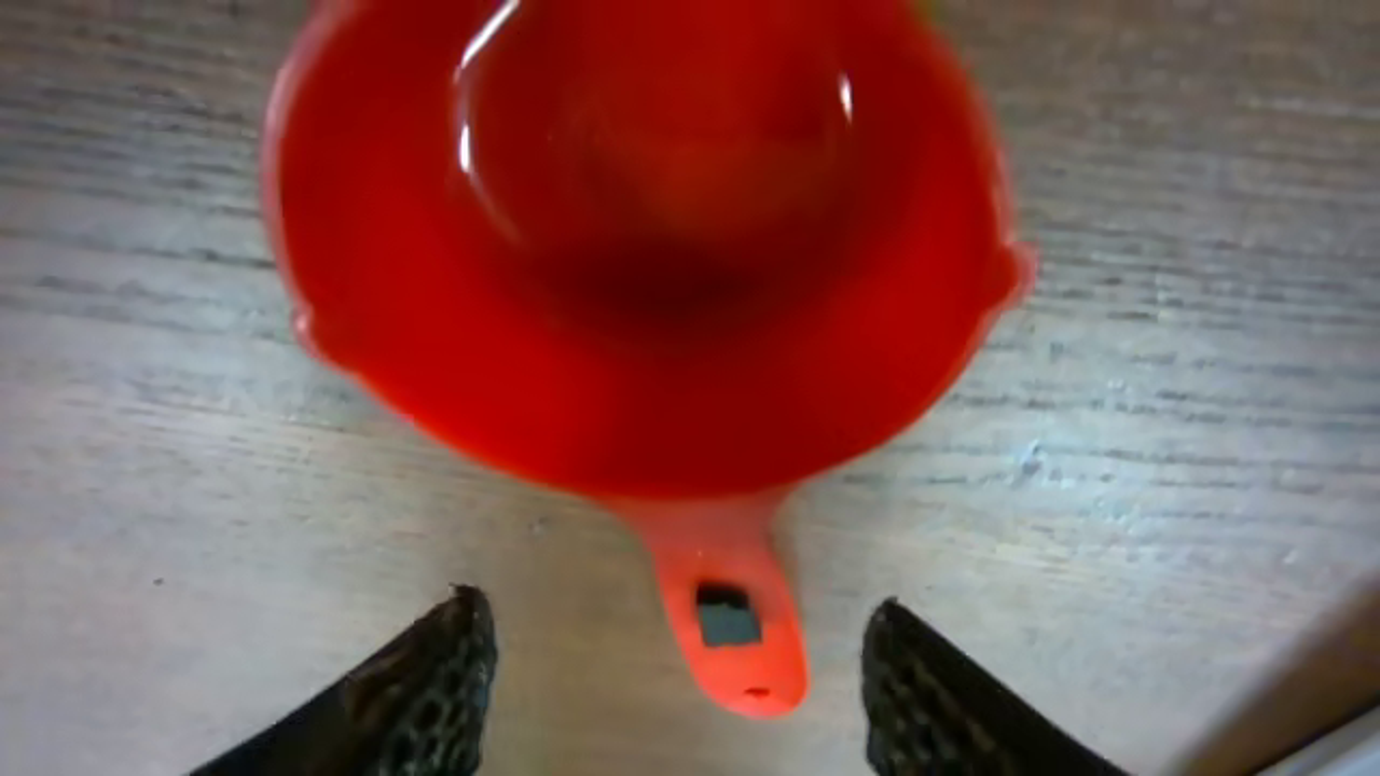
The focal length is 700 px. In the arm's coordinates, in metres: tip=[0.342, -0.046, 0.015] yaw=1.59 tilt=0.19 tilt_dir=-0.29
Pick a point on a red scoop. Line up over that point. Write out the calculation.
Red scoop: pixel (635, 208)
Spot straight below the gripper: (692, 531)
Offset right in the image ~ -0.007 m
Offset up in the image ~ 0.053 m
Image right, in the arm's axes = (cos(yaw), sin(yaw)) = (cos(1.59), sin(1.59)) = (-0.019, 1.000)
Image up, in the arm's axes = (-sin(yaw), cos(yaw)) = (-1.000, -0.019)
Move = offset right * image right + offset up * image up = -0.007 * (-0.019, 1.000) + 0.053 * (-1.000, -0.019) = (-0.053, -0.008) m
Goal = tip + move = (0.342, -0.046) + (-0.053, -0.008) = (0.289, -0.054) m
Length of the move = sqrt((-0.053)**2 + (-0.008)**2) = 0.054 m
Already lined up (within 0.02 m)? 0.054 >= 0.02, so no
